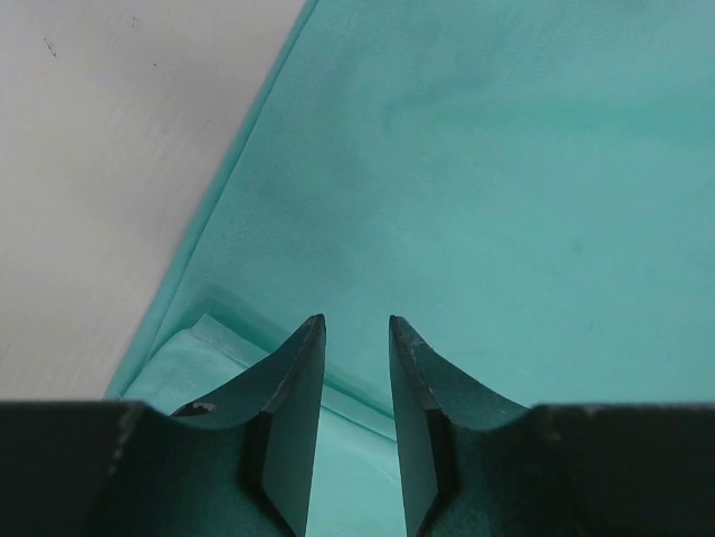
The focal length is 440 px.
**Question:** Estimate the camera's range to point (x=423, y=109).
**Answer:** Around 0.172 metres.

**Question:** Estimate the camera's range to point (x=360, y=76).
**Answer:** Around 0.166 metres.

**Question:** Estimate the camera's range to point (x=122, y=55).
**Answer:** Around 0.155 metres.

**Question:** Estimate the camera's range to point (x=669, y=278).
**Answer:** Around 0.205 metres.

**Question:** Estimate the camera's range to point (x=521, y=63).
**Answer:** Around 0.173 metres.

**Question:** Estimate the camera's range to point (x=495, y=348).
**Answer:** Around 0.199 metres.

